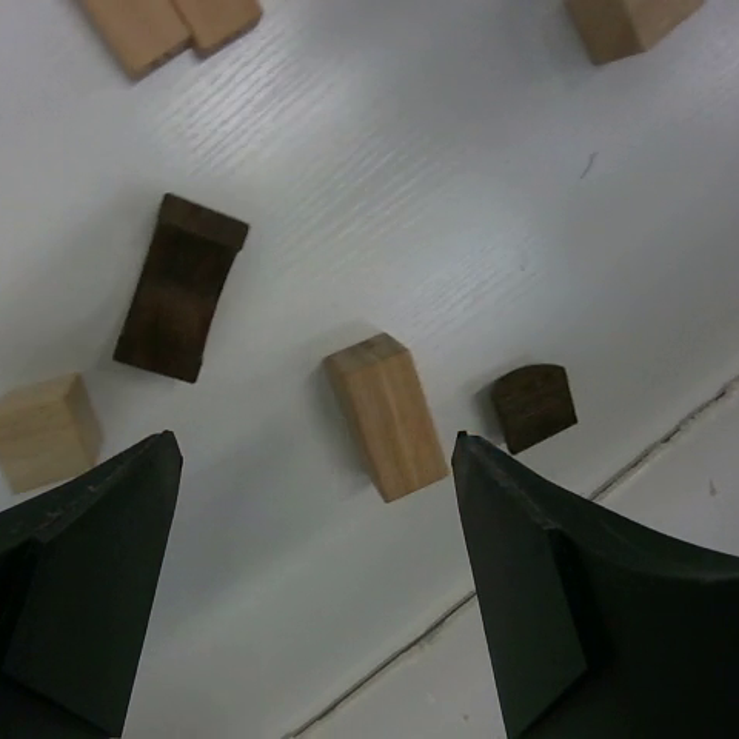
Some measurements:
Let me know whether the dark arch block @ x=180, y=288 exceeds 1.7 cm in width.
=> yep
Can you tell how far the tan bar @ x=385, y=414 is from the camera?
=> 23.3 cm
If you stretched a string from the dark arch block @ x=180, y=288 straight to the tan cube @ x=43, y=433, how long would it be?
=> 6.9 cm
